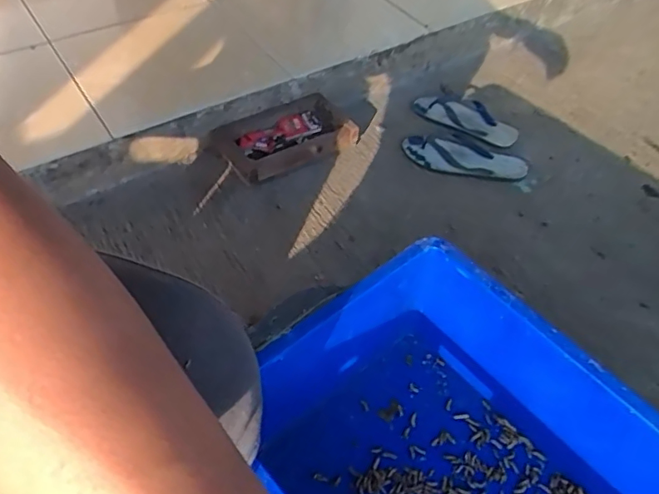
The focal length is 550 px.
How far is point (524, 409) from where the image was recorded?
2.221 ft

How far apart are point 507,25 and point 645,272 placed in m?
0.817

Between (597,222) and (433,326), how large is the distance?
2.014 ft

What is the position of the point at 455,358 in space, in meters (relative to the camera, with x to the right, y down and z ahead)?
(0.167, 0.148, 0.734)

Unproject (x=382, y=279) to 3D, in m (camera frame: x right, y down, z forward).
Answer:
(0.059, 0.035, 0.614)

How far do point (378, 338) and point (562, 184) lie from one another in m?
0.721

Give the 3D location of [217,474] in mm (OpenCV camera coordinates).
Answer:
(-35, 71, 172)

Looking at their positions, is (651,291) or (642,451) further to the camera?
(651,291)

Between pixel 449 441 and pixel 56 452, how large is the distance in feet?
1.961

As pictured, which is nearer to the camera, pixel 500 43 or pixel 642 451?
pixel 642 451

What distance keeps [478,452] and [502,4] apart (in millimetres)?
1309

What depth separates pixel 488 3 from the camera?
152.0 cm

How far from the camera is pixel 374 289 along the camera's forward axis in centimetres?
61.9

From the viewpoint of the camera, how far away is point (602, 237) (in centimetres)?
111.9

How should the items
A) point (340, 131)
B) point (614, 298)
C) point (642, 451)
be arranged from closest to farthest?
point (642, 451)
point (614, 298)
point (340, 131)

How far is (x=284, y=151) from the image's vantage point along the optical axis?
1.167 metres

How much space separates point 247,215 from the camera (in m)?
1.114

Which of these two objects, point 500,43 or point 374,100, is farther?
point 500,43

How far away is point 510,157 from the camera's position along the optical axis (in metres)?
1.236

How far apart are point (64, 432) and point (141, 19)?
1518mm

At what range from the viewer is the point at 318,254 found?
1.042m

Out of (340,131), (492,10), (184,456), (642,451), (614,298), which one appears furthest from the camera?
(492,10)

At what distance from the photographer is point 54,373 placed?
17.0 cm
